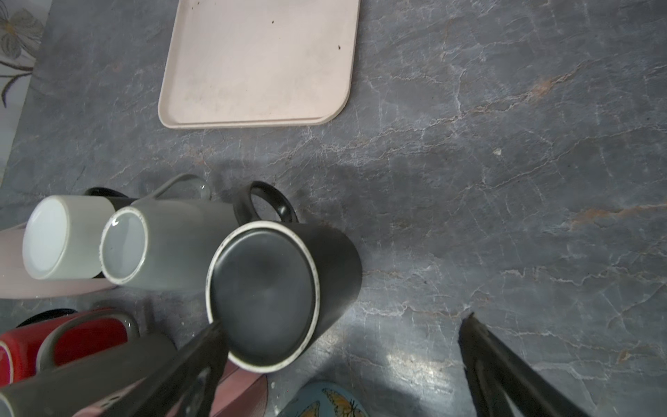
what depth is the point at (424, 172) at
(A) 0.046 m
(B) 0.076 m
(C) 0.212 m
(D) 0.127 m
C
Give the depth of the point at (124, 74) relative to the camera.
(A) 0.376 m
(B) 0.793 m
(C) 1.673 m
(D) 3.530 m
A
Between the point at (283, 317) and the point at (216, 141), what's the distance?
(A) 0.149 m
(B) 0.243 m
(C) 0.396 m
B
